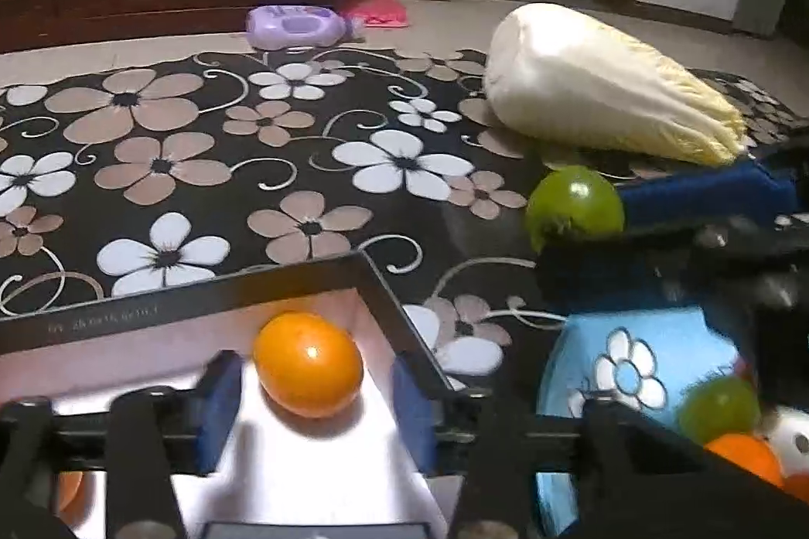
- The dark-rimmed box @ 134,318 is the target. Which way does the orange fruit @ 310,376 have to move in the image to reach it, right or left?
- Left
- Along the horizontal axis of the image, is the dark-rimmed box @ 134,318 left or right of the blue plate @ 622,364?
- Left
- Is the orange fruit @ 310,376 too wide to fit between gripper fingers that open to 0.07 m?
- No
